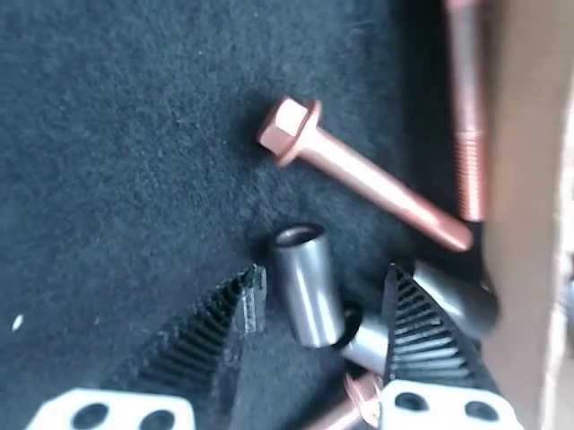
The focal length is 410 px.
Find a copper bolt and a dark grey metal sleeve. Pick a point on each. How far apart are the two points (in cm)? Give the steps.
Copper bolt: at (463, 12), depth ≈ 12.5 cm
Dark grey metal sleeve: at (301, 270), depth ≈ 13.7 cm
Difference across the image ≈ 9.4 cm
Depth difference = 13.7 − 12.5 = 1.2 cm
Straight-line distance = √(difference across the image² + depth difference²) = √(9.4² + 1.2²) = 9.5 cm
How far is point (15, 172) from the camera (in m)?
0.130
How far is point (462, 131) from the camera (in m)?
0.141
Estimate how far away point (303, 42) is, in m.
0.134
